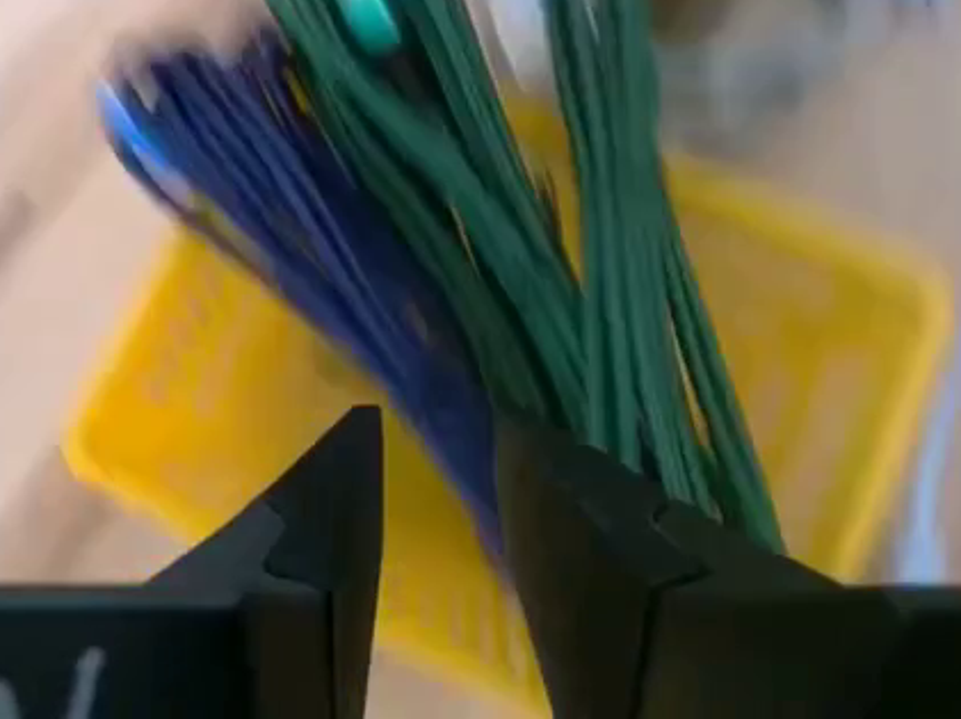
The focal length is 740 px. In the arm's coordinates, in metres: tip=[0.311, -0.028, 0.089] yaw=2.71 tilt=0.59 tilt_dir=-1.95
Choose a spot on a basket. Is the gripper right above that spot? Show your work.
Basket: pixel (224, 386)
Where the gripper would land: (434, 458)
Offset right in the picture ≈ -0.050 m
Offset up in the picture ≈ 0.019 m
Picture right, in the arm's axes = (cos(yaw), sin(yaw)) = (cos(2.71), sin(2.71)) = (-0.908, 0.418)
Picture up, in the arm's axes = (-sin(yaw), cos(yaw)) = (-0.418, -0.908)
Move = offset right · picture right + offset up · picture up = -0.050 · (-0.908, 0.418) + 0.019 · (-0.418, -0.908) = (0.037, -0.038) m
Goal = tip + move = (0.311, -0.028) + (0.037, -0.038) = (0.348, -0.066) m
Distance to move = √(0.037² + (-0.038)²) = 0.053 m
Lined up (within 0.02 m)? 0.053 ≥ 0.02, so no
